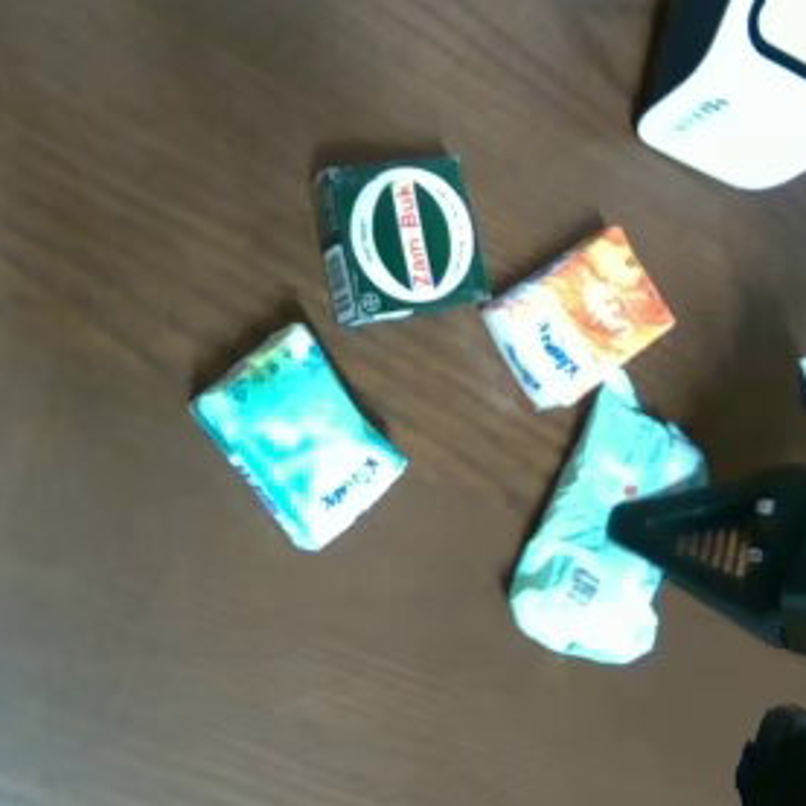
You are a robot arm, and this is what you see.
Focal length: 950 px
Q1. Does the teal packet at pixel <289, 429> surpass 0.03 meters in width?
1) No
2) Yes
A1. 2

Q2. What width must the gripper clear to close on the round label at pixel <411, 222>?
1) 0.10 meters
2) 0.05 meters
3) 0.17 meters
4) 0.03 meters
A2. 2

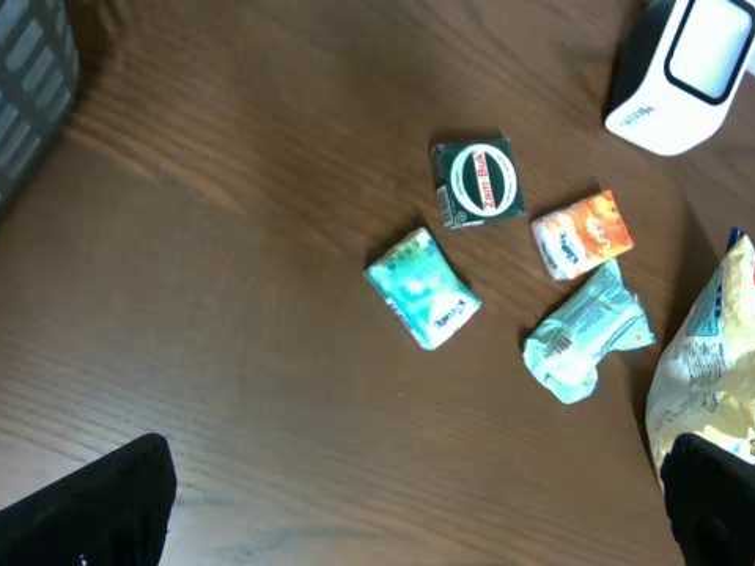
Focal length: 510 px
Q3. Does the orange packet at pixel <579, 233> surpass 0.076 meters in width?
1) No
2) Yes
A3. 1

